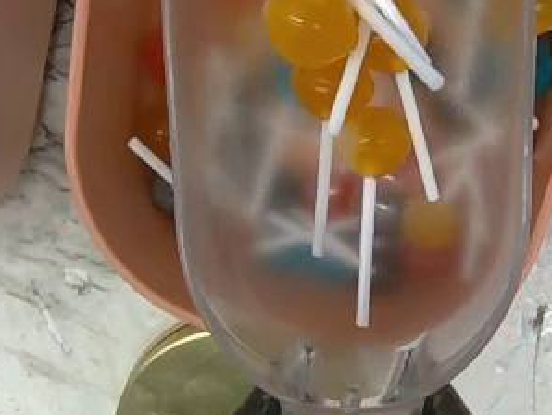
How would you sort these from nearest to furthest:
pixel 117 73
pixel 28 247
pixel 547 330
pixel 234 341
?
pixel 234 341
pixel 117 73
pixel 547 330
pixel 28 247

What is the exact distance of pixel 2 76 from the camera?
178mm

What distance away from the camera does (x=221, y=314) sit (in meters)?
0.13

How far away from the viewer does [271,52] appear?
0.442ft

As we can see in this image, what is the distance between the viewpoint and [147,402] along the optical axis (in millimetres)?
214

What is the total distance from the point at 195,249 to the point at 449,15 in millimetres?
62

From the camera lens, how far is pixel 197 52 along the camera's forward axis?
13.4cm

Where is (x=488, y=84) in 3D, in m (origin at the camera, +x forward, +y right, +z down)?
(0.131, 0.038, -0.022)

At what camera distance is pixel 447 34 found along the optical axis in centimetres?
13.3

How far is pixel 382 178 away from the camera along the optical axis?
0.432 feet

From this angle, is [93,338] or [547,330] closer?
[547,330]

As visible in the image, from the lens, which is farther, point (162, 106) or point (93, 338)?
point (93, 338)

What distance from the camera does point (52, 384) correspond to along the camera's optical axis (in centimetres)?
23.1

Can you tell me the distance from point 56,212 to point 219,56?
10.0cm

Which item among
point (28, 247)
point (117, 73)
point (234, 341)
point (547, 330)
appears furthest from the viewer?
point (28, 247)

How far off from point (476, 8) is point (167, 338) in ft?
0.43

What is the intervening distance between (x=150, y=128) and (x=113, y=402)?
0.309 feet

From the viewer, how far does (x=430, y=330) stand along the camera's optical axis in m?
0.12

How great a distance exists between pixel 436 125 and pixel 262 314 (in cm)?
4.6

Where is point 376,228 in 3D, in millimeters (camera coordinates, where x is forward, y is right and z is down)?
(131, 18, 4)

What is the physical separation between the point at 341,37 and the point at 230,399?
11.6cm

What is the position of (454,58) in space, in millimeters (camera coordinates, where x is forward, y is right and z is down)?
(133, 32, -27)
